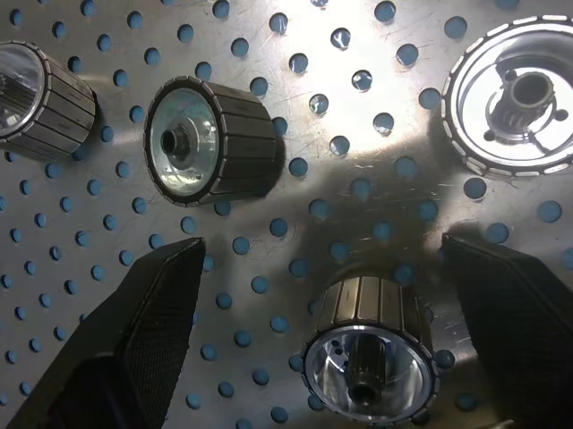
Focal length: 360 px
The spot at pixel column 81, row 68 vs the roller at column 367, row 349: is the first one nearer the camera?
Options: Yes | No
No
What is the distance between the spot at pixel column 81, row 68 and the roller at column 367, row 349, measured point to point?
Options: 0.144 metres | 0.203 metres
0.144 metres
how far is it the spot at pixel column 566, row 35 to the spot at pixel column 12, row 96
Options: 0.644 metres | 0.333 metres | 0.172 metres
0.172 metres
